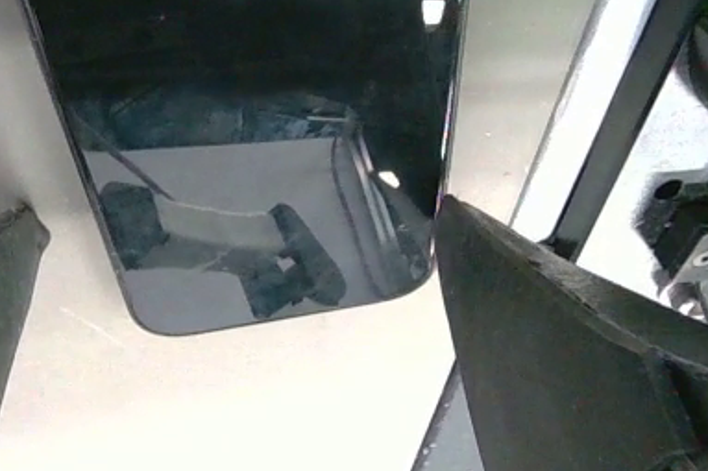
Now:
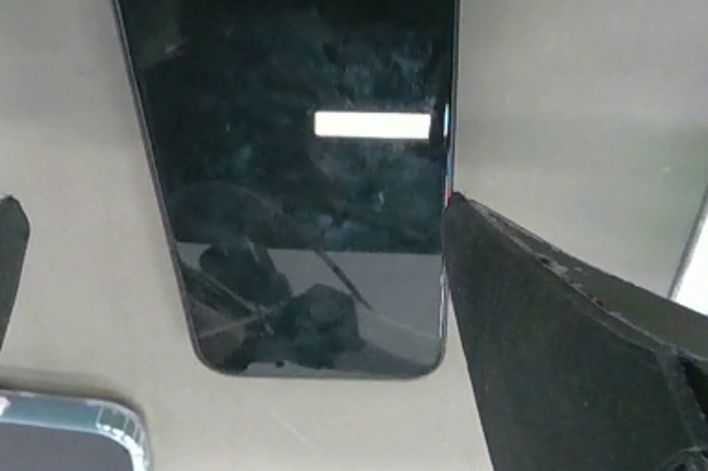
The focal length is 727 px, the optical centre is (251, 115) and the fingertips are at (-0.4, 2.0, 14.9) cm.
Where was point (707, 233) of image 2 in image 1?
[616, 0]
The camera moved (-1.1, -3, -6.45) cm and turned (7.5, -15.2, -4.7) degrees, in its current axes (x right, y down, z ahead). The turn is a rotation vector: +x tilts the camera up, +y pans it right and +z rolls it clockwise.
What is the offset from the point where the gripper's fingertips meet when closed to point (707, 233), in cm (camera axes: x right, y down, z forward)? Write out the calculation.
Same point in image 1: (616, 0)
Lens distortion: small
Corrected for the turn = (616, 0) rotated by (-7.5, 15.2, 4.7) degrees = (903, 128)
Disparity in x = 903 − 707 = 196 px
Pixels from centre = 903 − 251 = 652 px
Depth = (focal length × move right − pixels from centre × move ahead) ÷ disparity = (727 × (-1.1) − 652 × (-6.45)) ÷ 196 = (-799.7 − (-4205.4)) ÷ 196 = 3405.7 ÷ 196 = 17.4 cm
Right of the camera ≈ 11.1 cm
Down from the camera ≈ 2.9 cm
Offset = (right, down, depth) − fingertips = (11.1, 2.9, 17.4) − (-0.4, 2.0, 14.9) = (11.5, 0.9, 2.5) cm
Between the fingers? no
